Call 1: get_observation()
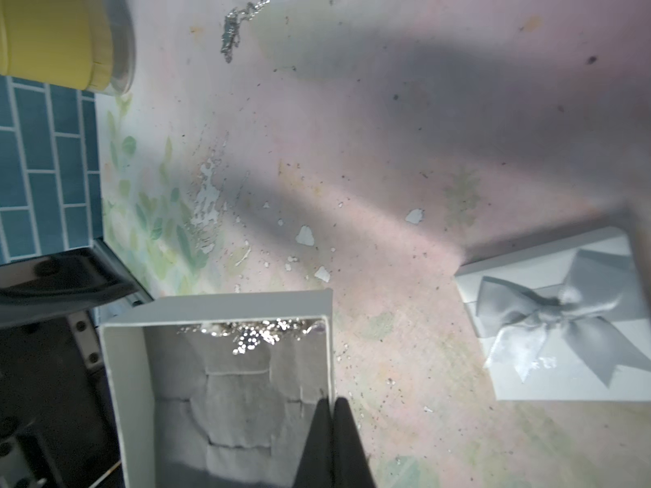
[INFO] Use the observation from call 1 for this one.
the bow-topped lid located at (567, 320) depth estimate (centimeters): 13.2
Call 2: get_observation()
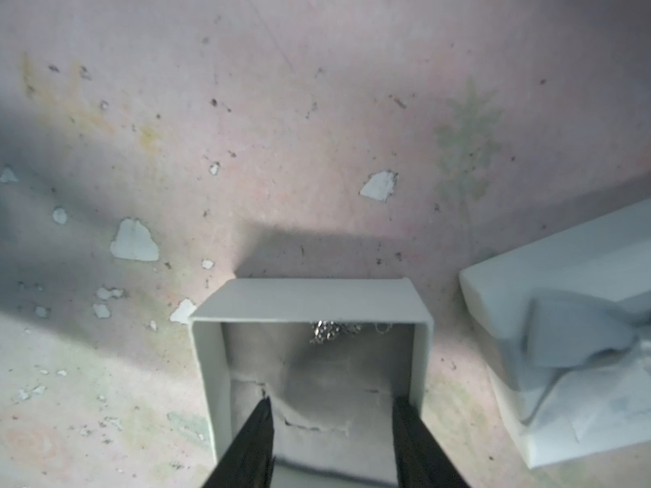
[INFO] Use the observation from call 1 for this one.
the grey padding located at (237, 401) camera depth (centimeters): 12.2
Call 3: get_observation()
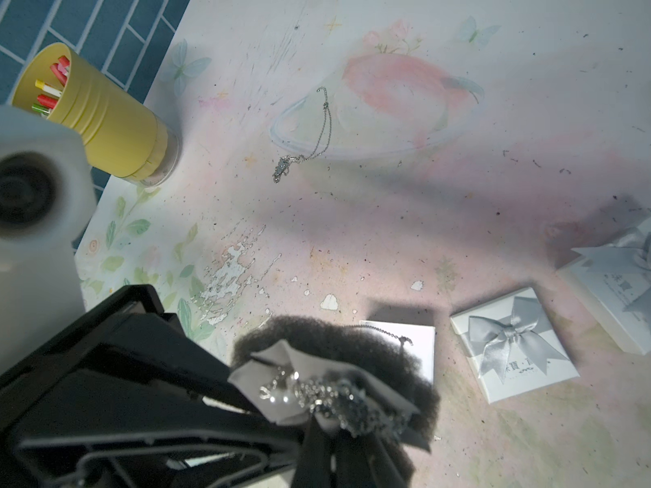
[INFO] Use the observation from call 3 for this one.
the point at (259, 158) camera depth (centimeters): 40.4
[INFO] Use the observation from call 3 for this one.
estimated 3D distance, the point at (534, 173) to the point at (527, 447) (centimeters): 24.1
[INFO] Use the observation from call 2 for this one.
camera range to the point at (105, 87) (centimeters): 9.9
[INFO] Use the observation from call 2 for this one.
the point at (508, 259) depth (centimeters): 9.7
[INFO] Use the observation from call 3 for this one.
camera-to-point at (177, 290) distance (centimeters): 40.4
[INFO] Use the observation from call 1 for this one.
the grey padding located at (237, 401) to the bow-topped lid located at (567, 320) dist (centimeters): 16.1
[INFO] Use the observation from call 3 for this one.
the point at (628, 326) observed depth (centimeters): 21.1
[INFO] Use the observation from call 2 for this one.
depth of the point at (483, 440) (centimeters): 12.3
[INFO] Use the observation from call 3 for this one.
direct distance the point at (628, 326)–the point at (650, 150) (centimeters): 16.1
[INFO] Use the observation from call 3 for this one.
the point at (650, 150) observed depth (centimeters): 25.5
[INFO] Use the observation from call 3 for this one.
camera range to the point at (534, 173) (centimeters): 28.2
